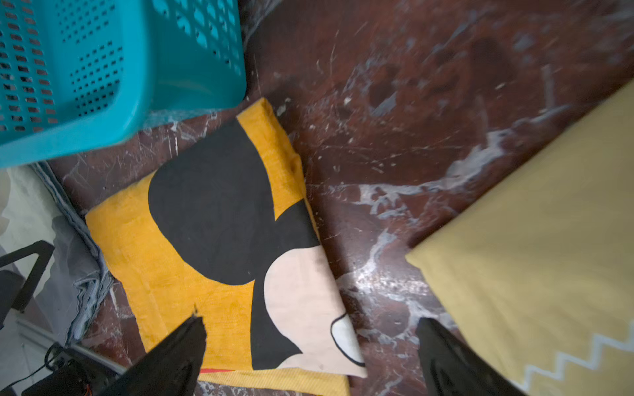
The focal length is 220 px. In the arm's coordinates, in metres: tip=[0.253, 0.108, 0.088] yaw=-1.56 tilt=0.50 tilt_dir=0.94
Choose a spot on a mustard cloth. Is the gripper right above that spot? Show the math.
Mustard cloth: at (531, 257)
Going straight down, the gripper lands at: (357, 251)
Gap right in the picture: about 0.096 m
Gap up in the picture: about 0.018 m (as if seen from straight overhead; perspective puts the point's pixel below the landing spot)
Picture right, in the arm's axes = (cos(yaw), sin(yaw)) = (cos(-1.56), sin(-1.56)) = (0.011, -1.000)
Picture up, in the arm's axes = (-sin(yaw), cos(yaw)) = (1.000, 0.011)
Move = gap right * picture right + gap up * picture up = 0.096 * (0.011, -1.000) + 0.018 * (1.000, 0.011) = (0.019, -0.096) m
Target = tip + move = (0.253, 0.108) + (0.019, -0.096) = (0.272, 0.012) m
Distance to move = sqrt(0.019^2 + (-0.096)^2) = 0.098 m
Lined up (within 0.02 m)? 0.098 >= 0.02, so no
